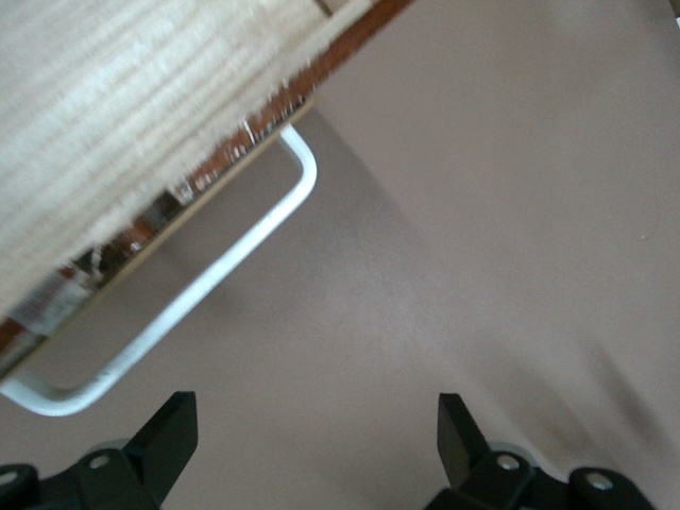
<question>fingers -> the white U-shaped handle at 27,388: lateral, vertical, depth in mm? Digits only. Use signs: + is right and down and forward.</question>
<answer>(-124, -7, +9)</answer>
